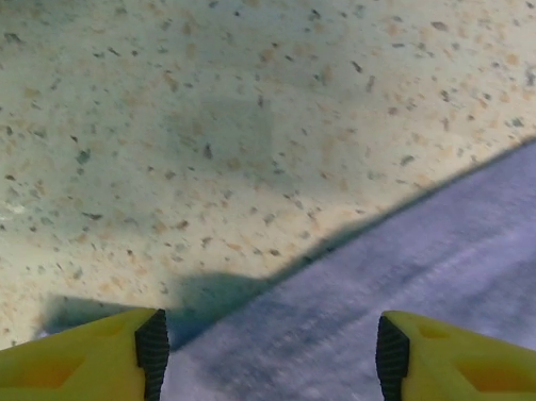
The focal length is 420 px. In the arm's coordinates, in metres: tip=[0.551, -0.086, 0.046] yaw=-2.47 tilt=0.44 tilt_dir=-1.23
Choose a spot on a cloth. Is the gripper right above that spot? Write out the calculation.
Cloth: at (494, 256)
Where the gripper would land: (256, 290)
Offset right in the image ~ 0.075 m
Offset up in the image ~ 0.007 m
Image right, in the arm's axes = (cos(yaw), sin(yaw)) = (cos(-2.47), sin(-2.47)) = (-0.783, -0.622)
Image up, in the arm's axes = (-sin(yaw), cos(yaw)) = (0.622, -0.783)
Move = offset right * image right + offset up * image up = 0.075 * (-0.783, -0.622) + 0.007 * (0.622, -0.783) = (-0.054, -0.052) m
Goal = tip + move = (0.551, -0.086) + (-0.054, -0.052) = (0.497, -0.138) m
Length of the move = sqrt((-0.054)**2 + (-0.052)**2) = 0.075 m
Lined up (within 0.02 m)? 0.075 >= 0.02, so no
